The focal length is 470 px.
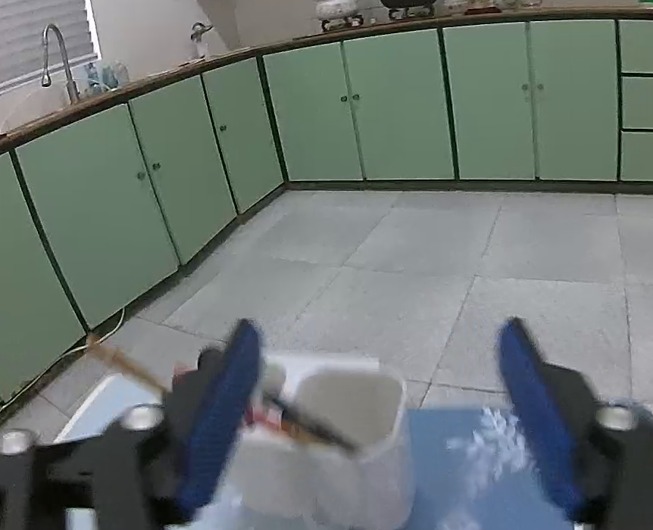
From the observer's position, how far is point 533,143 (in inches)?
70.19

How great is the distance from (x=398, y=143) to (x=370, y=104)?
8.93 inches

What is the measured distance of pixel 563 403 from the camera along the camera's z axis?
83 mm

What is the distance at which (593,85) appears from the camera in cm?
152.0

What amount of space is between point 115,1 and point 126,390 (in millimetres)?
2238

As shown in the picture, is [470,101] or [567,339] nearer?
[567,339]

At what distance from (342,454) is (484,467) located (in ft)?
0.522

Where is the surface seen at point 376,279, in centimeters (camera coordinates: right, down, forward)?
(16.9, 5.1, 159.3)

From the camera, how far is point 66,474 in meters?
0.072

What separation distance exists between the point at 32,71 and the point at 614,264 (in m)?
2.472

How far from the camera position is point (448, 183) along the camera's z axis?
81.98 inches

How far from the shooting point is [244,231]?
2.179 meters

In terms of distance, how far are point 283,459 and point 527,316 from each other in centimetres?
113.0

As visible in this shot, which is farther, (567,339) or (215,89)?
(215,89)

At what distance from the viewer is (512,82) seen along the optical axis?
66.18 inches

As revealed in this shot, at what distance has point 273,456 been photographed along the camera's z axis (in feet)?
0.932

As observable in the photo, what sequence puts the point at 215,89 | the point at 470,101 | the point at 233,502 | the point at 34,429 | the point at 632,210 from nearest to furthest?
the point at 233,502
the point at 34,429
the point at 632,210
the point at 470,101
the point at 215,89

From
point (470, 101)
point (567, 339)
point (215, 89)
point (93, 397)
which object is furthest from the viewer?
point (215, 89)

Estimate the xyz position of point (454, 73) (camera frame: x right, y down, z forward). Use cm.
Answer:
(52.9, -80.2, 178.4)

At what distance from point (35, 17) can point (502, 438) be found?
91.25 inches

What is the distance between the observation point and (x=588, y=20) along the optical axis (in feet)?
4.547

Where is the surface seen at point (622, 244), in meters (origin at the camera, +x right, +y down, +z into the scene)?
(1.031, -0.051, 1.393)

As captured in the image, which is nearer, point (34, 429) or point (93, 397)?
point (93, 397)
